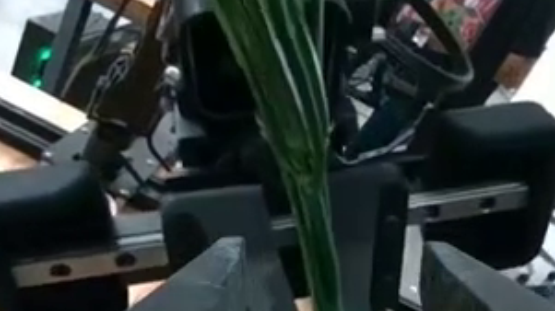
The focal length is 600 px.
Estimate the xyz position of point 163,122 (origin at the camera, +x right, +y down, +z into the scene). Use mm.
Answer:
(-152, -44, 803)

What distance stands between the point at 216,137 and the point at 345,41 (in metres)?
0.053

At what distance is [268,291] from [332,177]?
40 millimetres

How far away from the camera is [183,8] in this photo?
0.186 m

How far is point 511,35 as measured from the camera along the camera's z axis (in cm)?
65.1

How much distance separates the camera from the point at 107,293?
20.4 cm

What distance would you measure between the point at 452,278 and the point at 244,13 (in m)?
0.054

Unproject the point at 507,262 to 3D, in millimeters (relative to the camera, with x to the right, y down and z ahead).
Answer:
(86, 40, 219)

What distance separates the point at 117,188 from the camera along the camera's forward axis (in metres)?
0.783

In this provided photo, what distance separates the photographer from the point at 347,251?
0.548 feet

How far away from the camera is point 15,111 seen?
32.54 inches

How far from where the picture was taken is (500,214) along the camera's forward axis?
0.213 metres

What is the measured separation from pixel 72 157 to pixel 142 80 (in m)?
0.160

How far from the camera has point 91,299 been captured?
0.202 metres

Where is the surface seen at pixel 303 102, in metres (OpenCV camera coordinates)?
(0.005, -0.009, 0.106)

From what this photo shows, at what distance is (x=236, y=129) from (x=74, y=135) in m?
0.675

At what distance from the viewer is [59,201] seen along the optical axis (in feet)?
0.573
